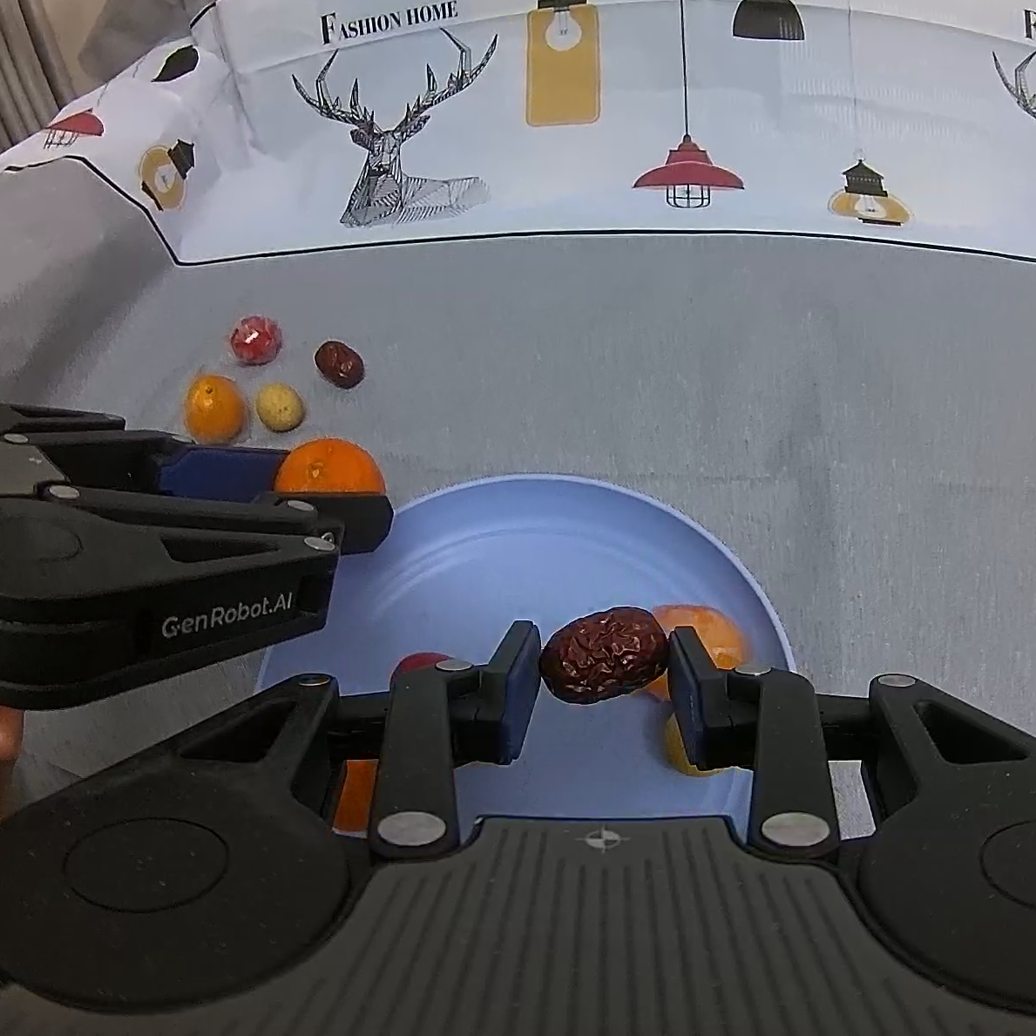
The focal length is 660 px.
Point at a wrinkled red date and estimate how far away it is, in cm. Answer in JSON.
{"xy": [612, 652], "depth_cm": 13.8}
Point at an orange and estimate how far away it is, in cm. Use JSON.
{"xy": [322, 463], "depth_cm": 19.0}
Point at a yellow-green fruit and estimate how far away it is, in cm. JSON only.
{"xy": [279, 404], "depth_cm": 32.2}
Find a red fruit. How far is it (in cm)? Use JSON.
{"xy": [254, 341], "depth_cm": 35.7}
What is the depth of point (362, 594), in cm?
25.6
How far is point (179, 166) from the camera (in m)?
0.43
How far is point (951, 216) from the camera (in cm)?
41.4
